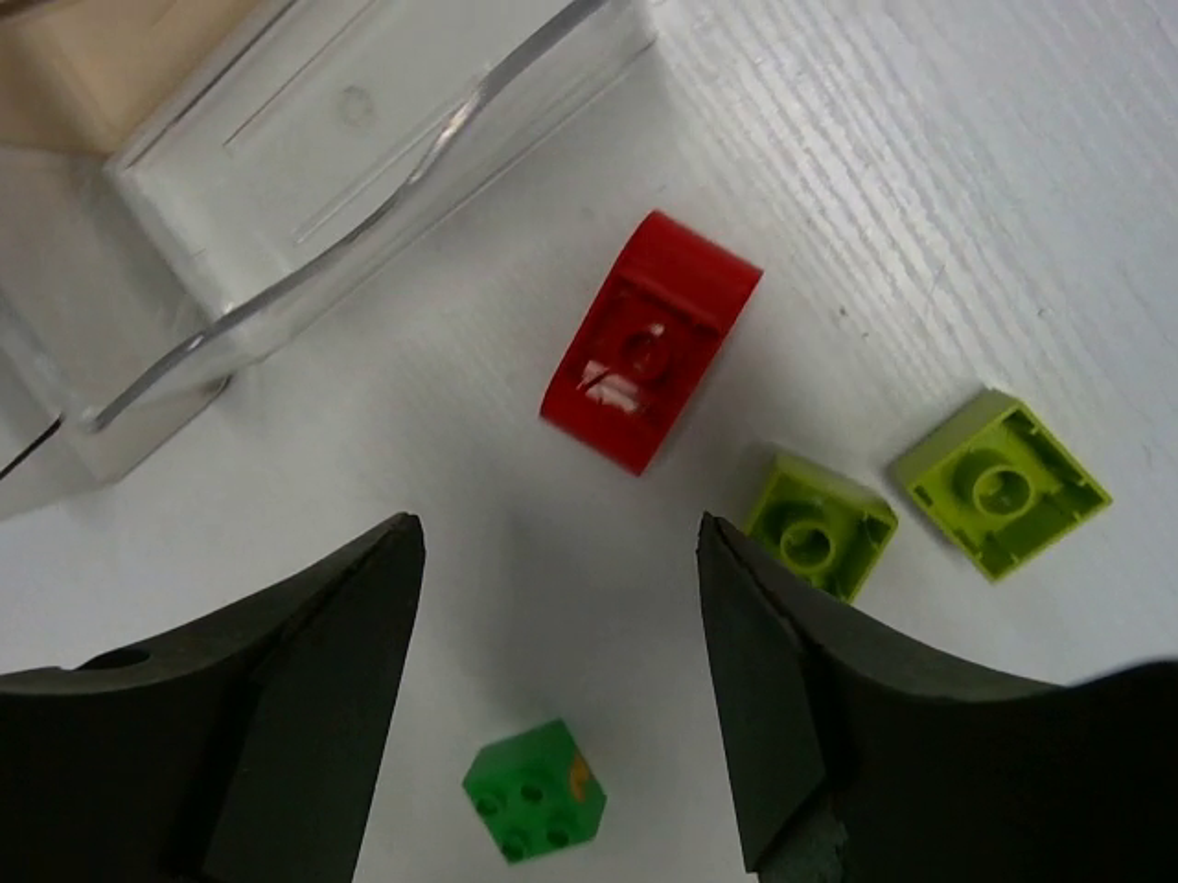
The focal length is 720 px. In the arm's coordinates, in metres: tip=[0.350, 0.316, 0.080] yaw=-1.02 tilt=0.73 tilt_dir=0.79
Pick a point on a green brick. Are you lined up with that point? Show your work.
Green brick: pixel (991, 477)
Spot straight below the gripper: (611, 472)
Error right in the image ≈ 0.094 m
Error up in the image ≈ 0.007 m
Image right, in the arm's axes = (cos(yaw), sin(yaw)) = (cos(-1.02), sin(-1.02)) = (0.523, -0.852)
Image up, in the arm's axes = (-sin(yaw), cos(yaw)) = (0.852, 0.523)
Move = error right × image right + error up × image up = 0.094 × (0.523, -0.852) + 0.007 × (0.852, 0.523) = (0.055, -0.076) m
New position = tip + move = (0.350, 0.316) + (0.055, -0.076) = (0.405, 0.240) m
Length of the move = √(0.055² + (-0.076)²) = 0.094 m
Lined up (within 0.02 m)? 0.094 ≥ 0.02, so no
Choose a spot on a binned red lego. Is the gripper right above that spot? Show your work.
Binned red lego: pixel (672, 295)
Spot straight below the gripper: (611, 472)
Error right in the image ≈ 0.018 m
Error up in the image ≈ 0.049 m
Image right, in the arm's axes = (cos(yaw), sin(yaw)) = (cos(-1.02), sin(-1.02)) = (0.523, -0.852)
Image up, in the arm's axes = (-sin(yaw), cos(yaw)) = (0.852, 0.523)
Move = error right × image right + error up × image up = 0.018 × (0.523, -0.852) + 0.049 × (0.852, 0.523) = (0.051, 0.010) m
New position = tip + move = (0.350, 0.316) + (0.051, 0.010) = (0.401, 0.326) m
Length of the move = √(0.051² + 0.010²) = 0.052 m
Lined up (within 0.02 m)? 0.052 ≥ 0.02, so no
